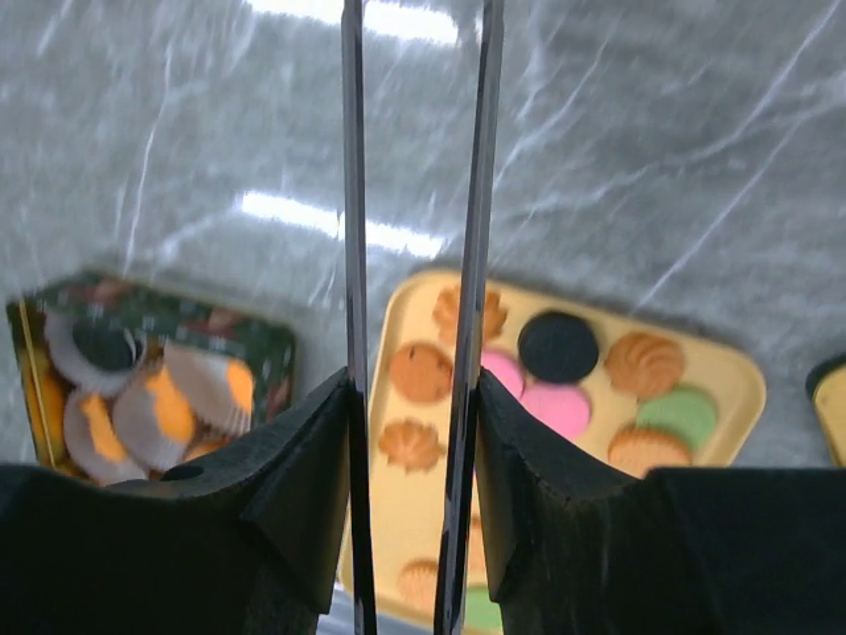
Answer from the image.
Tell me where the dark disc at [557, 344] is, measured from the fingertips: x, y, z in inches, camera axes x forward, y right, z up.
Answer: 5.8, 3.0, 0.0
